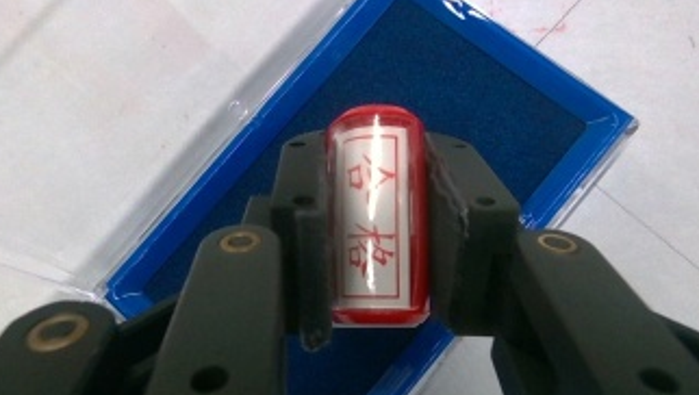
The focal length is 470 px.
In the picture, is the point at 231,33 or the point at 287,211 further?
the point at 231,33

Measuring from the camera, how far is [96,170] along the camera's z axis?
156mm

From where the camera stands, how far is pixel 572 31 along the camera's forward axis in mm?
152

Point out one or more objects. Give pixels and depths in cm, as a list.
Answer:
- red-and-white stamp (374, 220): 10.1 cm

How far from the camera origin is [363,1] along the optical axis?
0.140m

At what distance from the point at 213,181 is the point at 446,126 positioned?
68 millimetres

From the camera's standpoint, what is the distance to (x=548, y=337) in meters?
0.067

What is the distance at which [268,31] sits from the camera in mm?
161

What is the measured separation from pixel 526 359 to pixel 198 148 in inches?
4.67

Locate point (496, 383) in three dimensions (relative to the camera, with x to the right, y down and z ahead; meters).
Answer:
(0.042, 0.053, 0.134)

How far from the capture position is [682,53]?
147 millimetres

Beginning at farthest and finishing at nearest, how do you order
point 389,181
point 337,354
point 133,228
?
point 133,228
point 337,354
point 389,181

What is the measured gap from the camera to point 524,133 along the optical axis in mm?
132

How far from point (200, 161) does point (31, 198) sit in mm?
60

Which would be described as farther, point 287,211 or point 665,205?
point 665,205

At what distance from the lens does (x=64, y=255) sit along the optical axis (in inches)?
5.97

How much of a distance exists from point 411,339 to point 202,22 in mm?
125

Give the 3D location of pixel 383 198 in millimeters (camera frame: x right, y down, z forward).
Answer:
(7, 0, 102)
